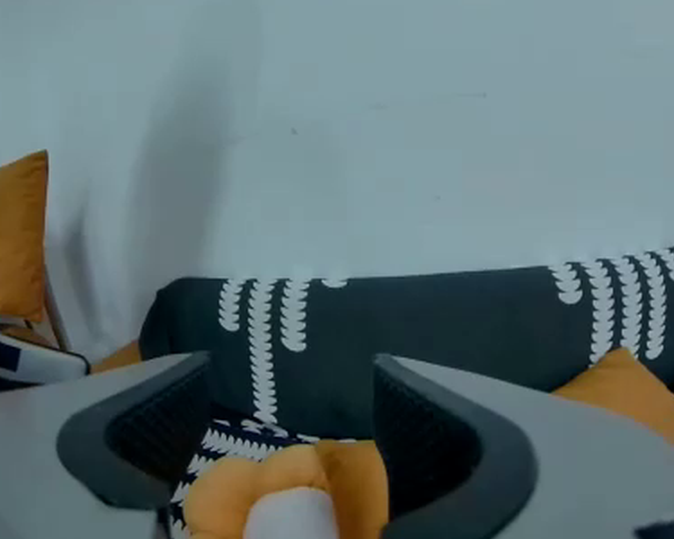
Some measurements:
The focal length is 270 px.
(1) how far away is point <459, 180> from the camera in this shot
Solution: Point <459, 180> sits about 40.9 centimeters away.
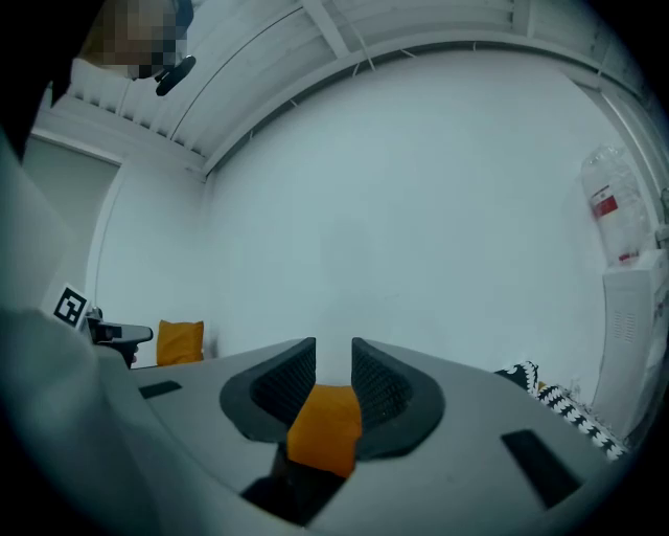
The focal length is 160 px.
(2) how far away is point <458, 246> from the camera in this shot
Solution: Point <458, 246> sits about 41.6 centimeters away.
